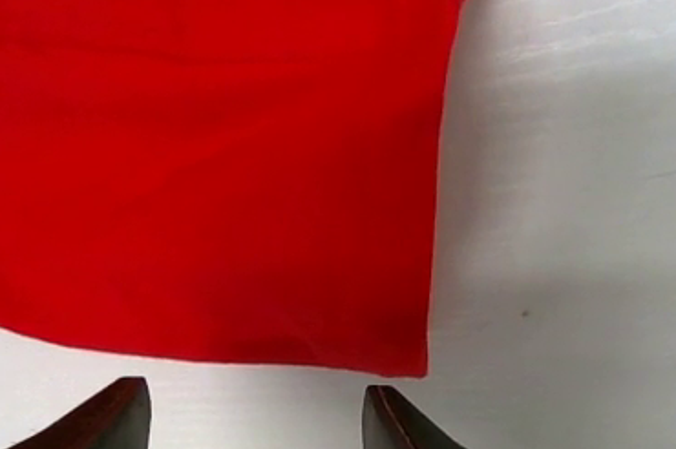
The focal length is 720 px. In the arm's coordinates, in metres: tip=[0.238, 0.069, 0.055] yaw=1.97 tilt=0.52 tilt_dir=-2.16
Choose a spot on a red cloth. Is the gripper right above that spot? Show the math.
Red cloth: at (73, 110)
Spot straight below the gripper: (305, 323)
Offset right in the image: about -0.063 m
Offset up in the image: about 0.048 m
Image right, in the arm's axes = (cos(yaw), sin(yaw)) = (cos(1.97), sin(1.97)) = (-0.389, 0.921)
Image up, in the arm's axes = (-sin(yaw), cos(yaw)) = (-0.921, -0.389)
Move = offset right * image right + offset up * image up = -0.063 * (-0.389, 0.921) + 0.048 * (-0.921, -0.389) = (-0.020, -0.077) m
Target = tip + move = (0.238, 0.069) + (-0.020, -0.077) = (0.218, -0.008) m
Distance to move = sqrt((-0.020)^2 + (-0.077)^2) = 0.080 m
Lined up (within 0.02 m)? 0.080 >= 0.02, so no
